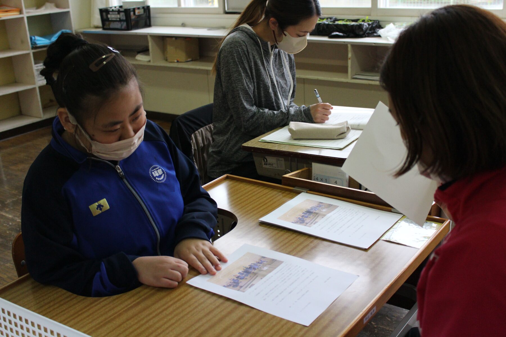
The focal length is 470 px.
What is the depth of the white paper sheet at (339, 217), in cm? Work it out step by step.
Endpoints: (259, 220), (401, 215)
True size ≈ 37.6 cm
Apparent size = sqrt((401 - 259)^2 + (220 - 215)^2) = 142 px
Depth = focal length * true size / apparent size = 470 * 37.6 / 142 = 124.5 cm
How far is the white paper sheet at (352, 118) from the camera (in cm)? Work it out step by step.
Endpoints: (325, 123), (373, 109)
True size ≈ 21.5 cm
Apparent size = sqrt((373 - 325)^2 + (123 - 109)^2) = 50 px
Depth = focal length * true size / apparent size = 470 * 21.5 / 50 = 202.1 cm
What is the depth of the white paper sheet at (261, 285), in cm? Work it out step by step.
Endpoints: (186, 282), (357, 277)
True size ≈ 35.7 cm
Apparent size = sqrt((357 - 186)^2 + (282 - 277)^2) = 171 px
Depth = focal length * true size / apparent size = 470 * 35.7 / 171 = 98.1 cm
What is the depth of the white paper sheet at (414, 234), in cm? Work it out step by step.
Endpoints: (380, 238), (441, 224)
True size ≈ 15.5 cm
Apparent size = sqrt((441 - 380)^2 + (238 - 224)^2) = 63 px
Depth = focal length * true size / apparent size = 470 * 15.5 / 63 = 115.6 cm
